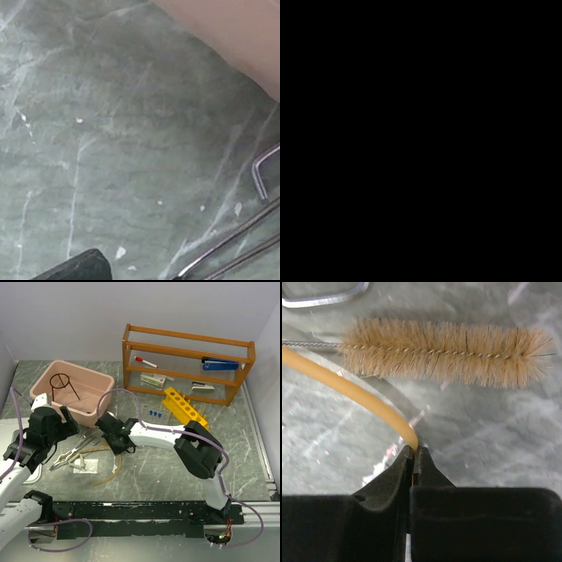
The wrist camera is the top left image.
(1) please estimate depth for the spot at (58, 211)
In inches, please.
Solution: 11.8 in
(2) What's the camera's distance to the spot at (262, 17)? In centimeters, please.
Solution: 22.2 cm
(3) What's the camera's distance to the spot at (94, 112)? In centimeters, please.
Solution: 30.9 cm
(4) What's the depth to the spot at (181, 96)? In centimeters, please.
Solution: 31.4 cm
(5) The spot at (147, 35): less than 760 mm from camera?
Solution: yes
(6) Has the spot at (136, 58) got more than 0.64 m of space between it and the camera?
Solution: no
